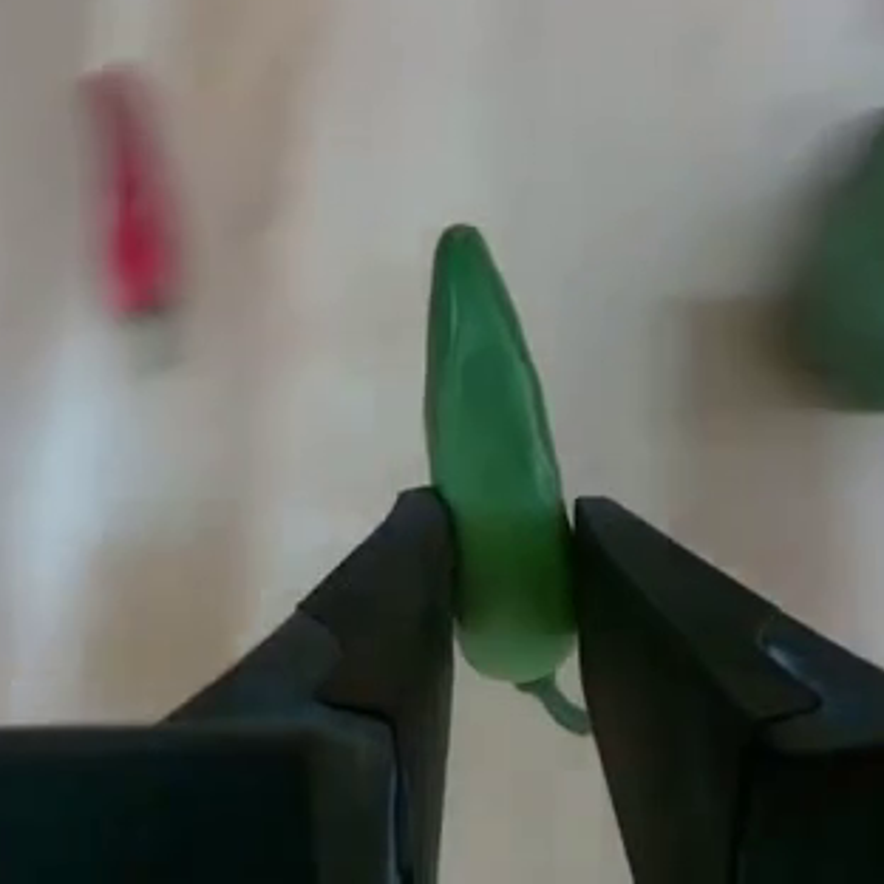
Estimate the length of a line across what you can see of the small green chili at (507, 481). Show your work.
Physical span ~ 1.3 cm
Edges: (441, 493), (558, 473)
Span in pixels = sqrt((558 - 441)**2 + (493 - 473)**2) = 119 px
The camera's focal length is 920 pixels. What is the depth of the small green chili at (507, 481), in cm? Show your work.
Depth = focal length * physical span / span in pixels = 920 * 1.3 / 119 = 10.1 cm
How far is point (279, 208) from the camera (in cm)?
20.2
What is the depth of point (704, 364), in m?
0.212
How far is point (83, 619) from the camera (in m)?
0.186
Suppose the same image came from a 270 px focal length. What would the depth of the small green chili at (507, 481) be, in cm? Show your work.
Depth = focal length * physical span / span in pixels = 270 * 1.3 / 119 = 2.9 cm
